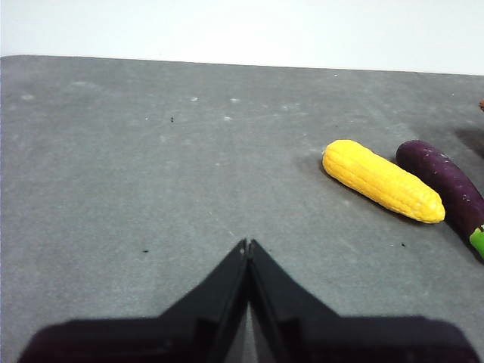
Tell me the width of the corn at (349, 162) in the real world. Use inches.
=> 1.6
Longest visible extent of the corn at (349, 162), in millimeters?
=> 132
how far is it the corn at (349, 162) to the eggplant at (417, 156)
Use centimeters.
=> 8.2
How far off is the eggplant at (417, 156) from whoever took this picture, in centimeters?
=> 37.5
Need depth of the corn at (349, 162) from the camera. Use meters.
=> 0.355
